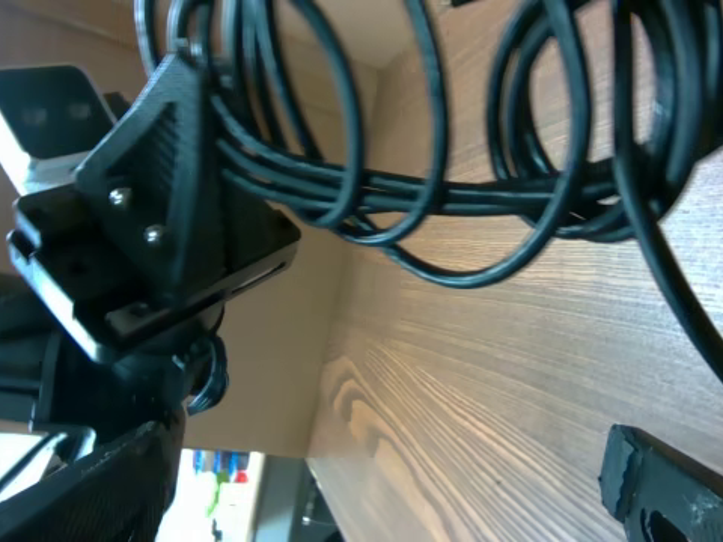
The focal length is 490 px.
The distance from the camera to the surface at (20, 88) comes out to 21.2 cm.
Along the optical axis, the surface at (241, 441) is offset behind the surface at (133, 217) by 77.0 cm.
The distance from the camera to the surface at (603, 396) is 31.9 cm.
